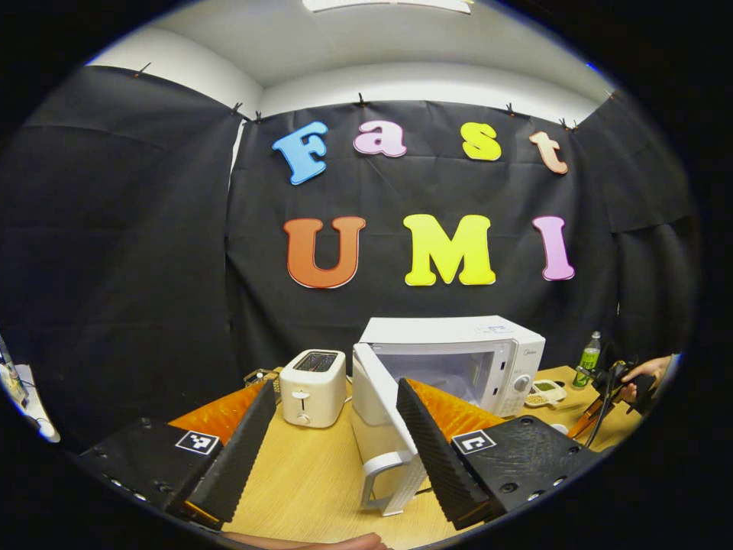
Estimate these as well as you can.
Tell me the distance from the viewpoint to the spot at (276, 189). Tell me briefly.
Answer: The scene depth at the spot at (276, 189) is 35.0 inches.
Camera distance of the spot at (454, 282)? Tell me briefly.
Answer: The spot at (454, 282) sits 32.3 inches from the camera.
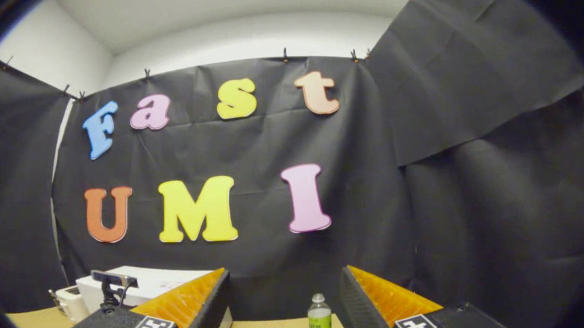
Tell me the distance from the viewpoint to the spot at (383, 44). Tell me briefly.
Answer: The scene depth at the spot at (383, 44) is 36.2 inches.
Camera distance of the spot at (125, 161)? Tell me briefly.
Answer: The spot at (125, 161) sits 35.6 inches from the camera.
